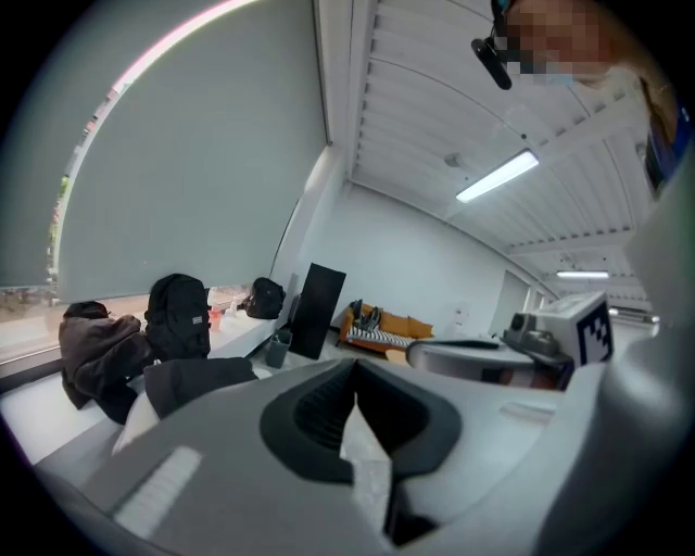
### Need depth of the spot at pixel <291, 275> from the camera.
It's about 1.81m away.

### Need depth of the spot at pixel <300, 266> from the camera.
It's about 2.05m away.

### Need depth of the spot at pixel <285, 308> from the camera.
It's about 2.00m away.

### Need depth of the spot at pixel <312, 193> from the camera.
It's about 1.79m away.

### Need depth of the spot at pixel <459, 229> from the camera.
It's about 2.96m away.

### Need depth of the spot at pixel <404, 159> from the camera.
It's about 2.06m away.

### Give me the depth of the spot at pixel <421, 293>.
Estimated at 2.92m.

